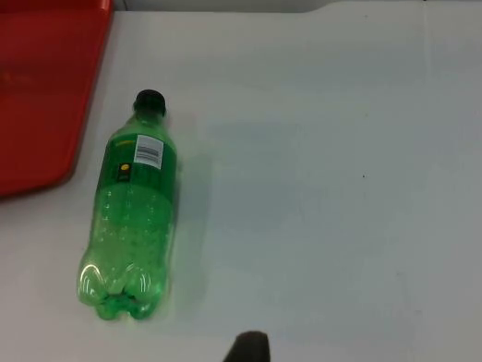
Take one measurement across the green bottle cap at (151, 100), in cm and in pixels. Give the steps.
Physical span ≈ 2.7 cm
Edge pixels: (136, 98), (164, 103)
Span in pixels = √((164 - 136)² + (103 - 98)²) = 28 px
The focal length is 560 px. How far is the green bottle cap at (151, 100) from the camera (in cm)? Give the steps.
Distance = focal length × physical span / span in pixels = 560 × 2.7 / 28 = 54.0 cm
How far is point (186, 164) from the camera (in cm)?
55.3
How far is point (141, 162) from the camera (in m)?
0.477
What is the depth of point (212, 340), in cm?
43.0
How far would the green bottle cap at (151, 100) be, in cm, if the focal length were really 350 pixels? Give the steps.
Distance = focal length × physical span / span in pixels = 350 × 2.7 / 28 = 33.8 cm
